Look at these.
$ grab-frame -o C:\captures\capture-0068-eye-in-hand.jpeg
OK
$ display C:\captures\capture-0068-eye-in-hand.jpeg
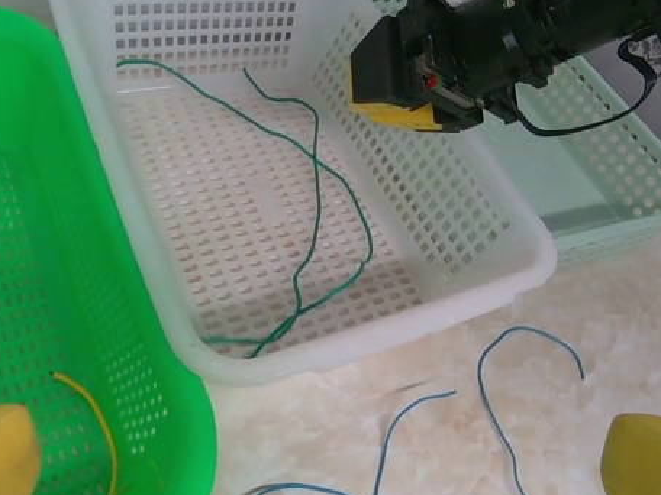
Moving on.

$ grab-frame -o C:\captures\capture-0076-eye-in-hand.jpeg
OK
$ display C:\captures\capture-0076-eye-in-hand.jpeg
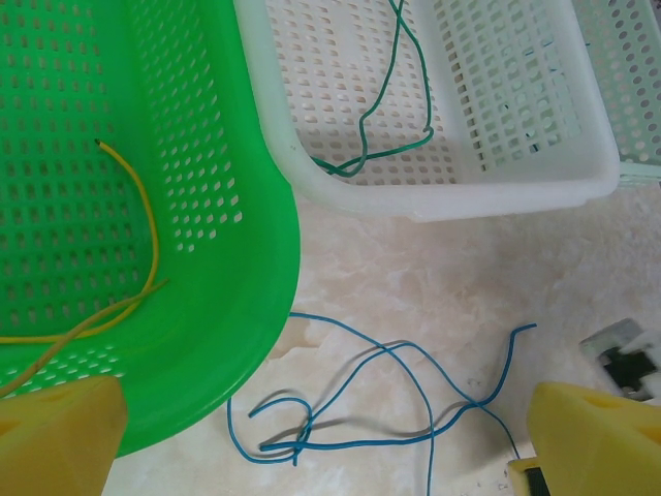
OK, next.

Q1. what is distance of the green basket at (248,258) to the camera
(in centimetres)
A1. 15.4

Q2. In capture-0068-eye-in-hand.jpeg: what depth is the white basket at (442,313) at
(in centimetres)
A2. 32.1

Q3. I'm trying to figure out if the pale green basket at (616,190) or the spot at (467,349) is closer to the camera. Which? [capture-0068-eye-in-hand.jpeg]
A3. spot at (467,349)

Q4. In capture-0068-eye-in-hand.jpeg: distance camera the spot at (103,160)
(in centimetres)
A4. 31.4

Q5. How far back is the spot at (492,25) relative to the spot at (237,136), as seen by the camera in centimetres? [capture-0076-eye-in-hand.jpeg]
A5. 17.2

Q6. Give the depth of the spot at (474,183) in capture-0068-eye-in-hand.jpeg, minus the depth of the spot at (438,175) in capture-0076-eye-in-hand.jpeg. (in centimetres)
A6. 9.0

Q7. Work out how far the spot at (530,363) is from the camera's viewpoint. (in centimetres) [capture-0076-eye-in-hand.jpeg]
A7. 34.6

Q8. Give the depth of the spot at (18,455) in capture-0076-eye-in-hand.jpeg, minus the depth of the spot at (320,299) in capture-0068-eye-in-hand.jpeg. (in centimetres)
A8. -36.0

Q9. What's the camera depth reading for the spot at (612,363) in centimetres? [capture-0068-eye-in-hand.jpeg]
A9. 48.3

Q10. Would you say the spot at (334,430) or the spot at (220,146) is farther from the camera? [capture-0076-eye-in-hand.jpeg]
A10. spot at (334,430)

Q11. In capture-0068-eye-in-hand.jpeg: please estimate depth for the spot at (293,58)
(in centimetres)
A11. 55.0

